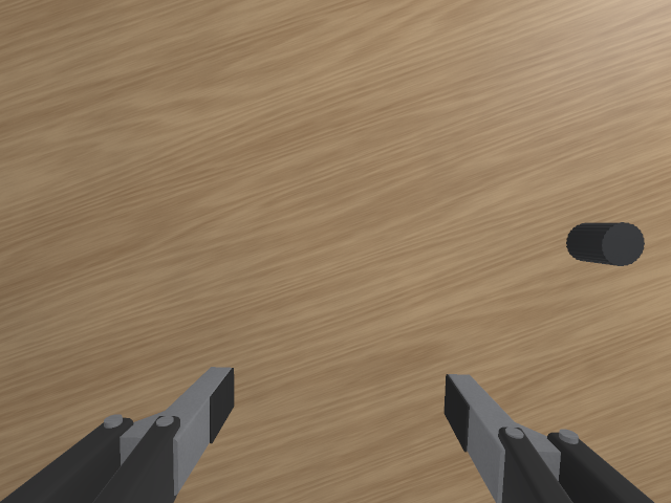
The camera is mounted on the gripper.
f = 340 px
what depth is the cap at 606,243 at
Tell me briefly. Answer: 14.4 cm from the camera.
How far from the camera would you say the spot at pixel 239,274 is? Tell me briefly. Answer: Roughly 16.2 cm from the viewpoint.
What distance separates the spot at pixel 80,281 from the camera? Tell me briefly. Answer: Close to 16.1 cm.
What is the direct line distance between the cap at 606,243 and the spot at pixel 395,151? Answer in a sentence. Answer: The distance is about 9.7 cm.
Report the depth value at the spot at pixel 492,198. Tell me briefly. Answer: Approximately 16.3 cm.
does the camera sit more than 6 cm from the spot at pixel 234,13
Write 1 for yes and 0 for no. Answer: 1
How far away from the viewer does the spot at pixel 640,472 sit? Answer in a sentence. Answer: I'd estimate 17.5 cm.
